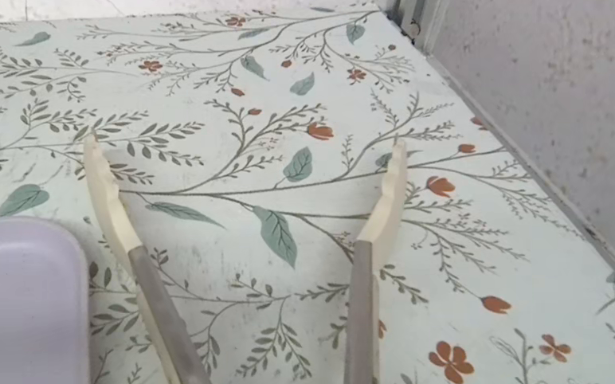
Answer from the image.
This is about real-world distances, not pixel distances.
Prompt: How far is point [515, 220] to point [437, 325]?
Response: 8.5 cm

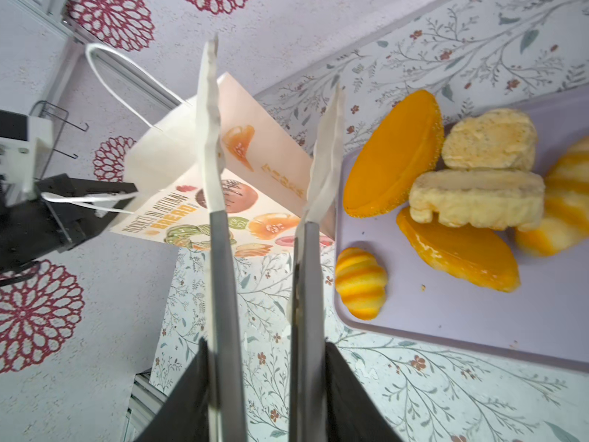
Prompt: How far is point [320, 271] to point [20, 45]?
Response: 79.6 cm

